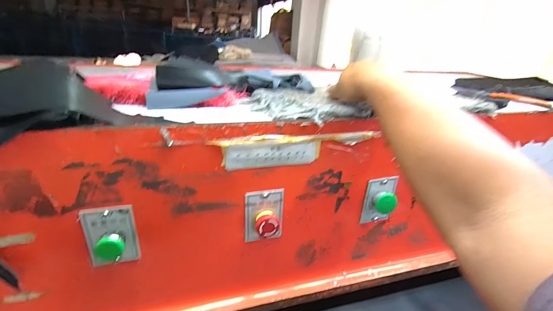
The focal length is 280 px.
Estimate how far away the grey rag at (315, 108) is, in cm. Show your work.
Opposite edges: (249, 108), (366, 105)
Physical size ≈ 19.4 cm
Size in pixels = √((366 - 249)² + (108 - 105)²) = 117 px
Distance from the camera = focal length · physical size / size in pixels = 280 · 19.4 / 117 = 46.4 cm
